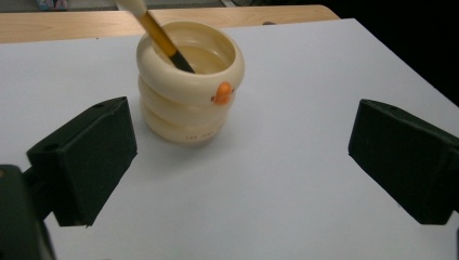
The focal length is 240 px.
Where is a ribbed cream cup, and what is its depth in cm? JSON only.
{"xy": [188, 81], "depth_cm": 19.2}
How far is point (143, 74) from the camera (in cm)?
20.0
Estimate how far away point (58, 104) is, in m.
0.26
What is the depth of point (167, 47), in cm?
18.5
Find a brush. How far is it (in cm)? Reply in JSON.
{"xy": [156, 34], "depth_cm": 17.4}
